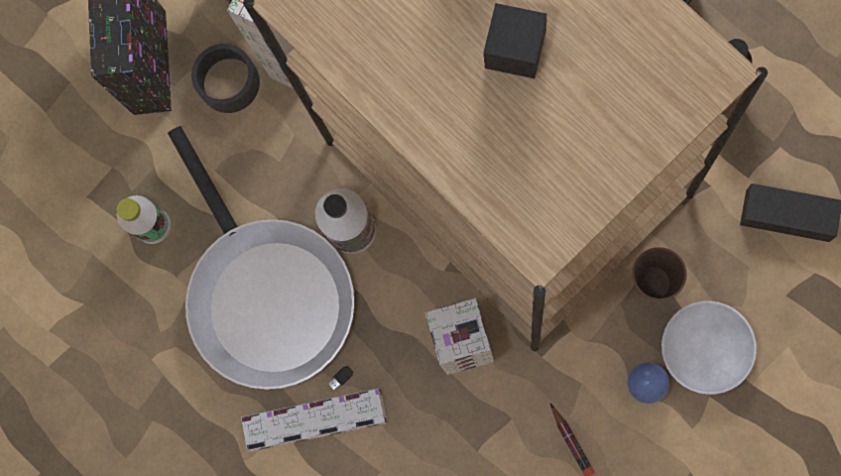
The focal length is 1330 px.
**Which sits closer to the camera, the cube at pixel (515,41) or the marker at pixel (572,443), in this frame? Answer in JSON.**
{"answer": "cube"}

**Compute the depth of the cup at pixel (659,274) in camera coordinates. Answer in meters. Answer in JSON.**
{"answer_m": 1.88}

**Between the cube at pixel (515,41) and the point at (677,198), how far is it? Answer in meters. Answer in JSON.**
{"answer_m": 0.67}

